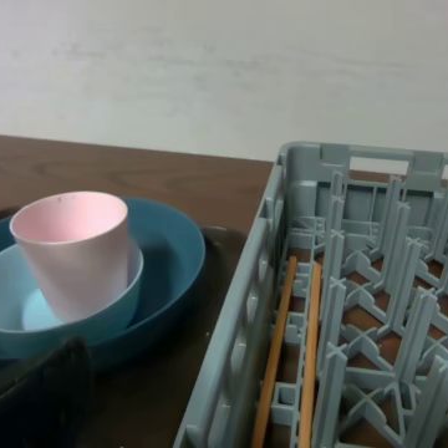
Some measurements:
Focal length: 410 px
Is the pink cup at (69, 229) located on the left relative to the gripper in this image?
Yep.
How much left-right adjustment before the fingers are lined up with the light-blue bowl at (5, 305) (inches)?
I'd say 8.3 in left.
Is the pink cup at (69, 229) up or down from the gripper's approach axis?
Move down.
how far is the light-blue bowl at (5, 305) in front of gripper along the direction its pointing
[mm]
About 177 mm along the axis.
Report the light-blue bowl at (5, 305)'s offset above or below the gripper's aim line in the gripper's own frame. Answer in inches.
It's 4.4 in down.
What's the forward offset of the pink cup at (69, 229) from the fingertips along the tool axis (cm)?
21.0 cm from the fingertips.
